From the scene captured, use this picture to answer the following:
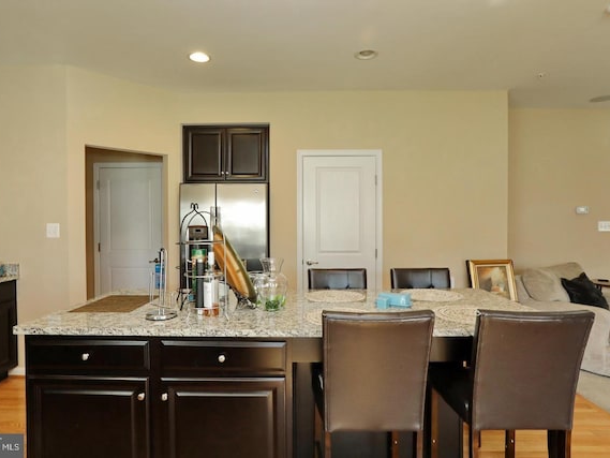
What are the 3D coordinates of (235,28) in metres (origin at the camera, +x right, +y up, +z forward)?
(-0.48, 1.37, 2.72)

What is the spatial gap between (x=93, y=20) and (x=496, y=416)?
317 centimetres

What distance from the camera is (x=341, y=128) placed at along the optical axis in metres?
4.17

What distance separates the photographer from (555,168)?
16.1ft

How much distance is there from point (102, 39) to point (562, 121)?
196 inches

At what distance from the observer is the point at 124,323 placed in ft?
5.70

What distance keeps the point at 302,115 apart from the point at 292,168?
564mm

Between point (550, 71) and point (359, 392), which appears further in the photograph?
point (550, 71)

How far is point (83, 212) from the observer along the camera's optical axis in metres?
3.50

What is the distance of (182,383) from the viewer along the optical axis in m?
1.69

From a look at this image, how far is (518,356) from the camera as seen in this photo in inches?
62.5

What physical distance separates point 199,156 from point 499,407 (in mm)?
3481

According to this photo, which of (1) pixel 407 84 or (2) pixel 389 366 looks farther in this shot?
(1) pixel 407 84

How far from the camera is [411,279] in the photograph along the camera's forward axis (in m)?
2.88

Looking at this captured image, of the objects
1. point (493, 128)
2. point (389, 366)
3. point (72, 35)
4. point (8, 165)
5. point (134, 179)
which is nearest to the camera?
point (389, 366)

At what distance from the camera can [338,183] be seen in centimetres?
420

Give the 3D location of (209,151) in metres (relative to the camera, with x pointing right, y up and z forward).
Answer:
(-1.00, 0.81, 4.15)

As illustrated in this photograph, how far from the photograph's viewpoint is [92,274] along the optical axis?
4.94 meters

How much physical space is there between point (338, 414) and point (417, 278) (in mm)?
1515

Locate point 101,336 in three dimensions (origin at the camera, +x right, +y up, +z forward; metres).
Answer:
(-0.87, -0.46, 1.68)

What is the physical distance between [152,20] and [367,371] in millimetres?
2512

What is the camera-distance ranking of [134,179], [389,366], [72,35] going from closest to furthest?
[389,366] → [72,35] → [134,179]

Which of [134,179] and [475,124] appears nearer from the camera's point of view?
[475,124]
